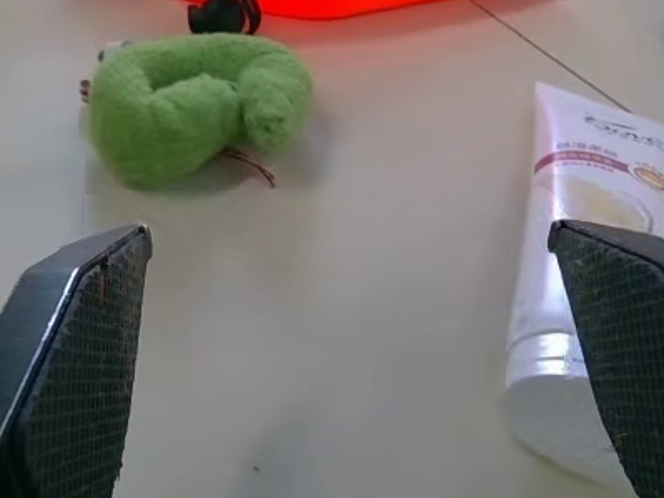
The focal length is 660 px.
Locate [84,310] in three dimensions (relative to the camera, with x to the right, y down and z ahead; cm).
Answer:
(-2.8, 0.7, 7.2)

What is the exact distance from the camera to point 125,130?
0.186 metres

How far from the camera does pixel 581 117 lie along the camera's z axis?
0.822ft

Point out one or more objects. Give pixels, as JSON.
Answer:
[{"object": "tube", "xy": [545, 293]}]

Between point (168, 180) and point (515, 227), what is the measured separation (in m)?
0.119

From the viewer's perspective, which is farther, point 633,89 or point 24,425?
point 633,89

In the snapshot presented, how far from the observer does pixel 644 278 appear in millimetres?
79

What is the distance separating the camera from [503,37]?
1.047 ft

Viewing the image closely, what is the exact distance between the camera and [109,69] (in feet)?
0.619

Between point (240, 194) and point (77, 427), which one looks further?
point (240, 194)

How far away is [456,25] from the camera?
319 millimetres

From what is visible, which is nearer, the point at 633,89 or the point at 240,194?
the point at 240,194

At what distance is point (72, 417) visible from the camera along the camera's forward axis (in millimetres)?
67

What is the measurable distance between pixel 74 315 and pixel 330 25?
0.249m

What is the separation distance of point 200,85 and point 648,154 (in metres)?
0.161

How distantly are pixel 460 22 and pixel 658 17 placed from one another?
121mm

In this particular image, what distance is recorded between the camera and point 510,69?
0.299m

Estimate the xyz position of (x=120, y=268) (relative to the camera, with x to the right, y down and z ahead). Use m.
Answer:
(-0.028, 0.003, 0.086)
